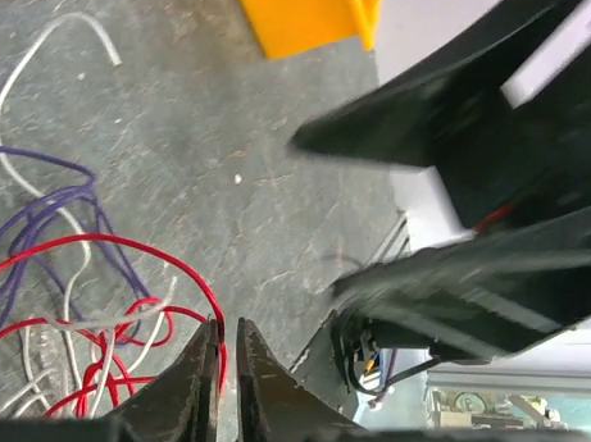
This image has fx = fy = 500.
| the yellow bin located at x=304, y=5 lateral offset from jaws | right 0.052 metres |
| the yellow bin located at x=304, y=5 forward separation from the fingertips along the approach axis | 0.274 metres |
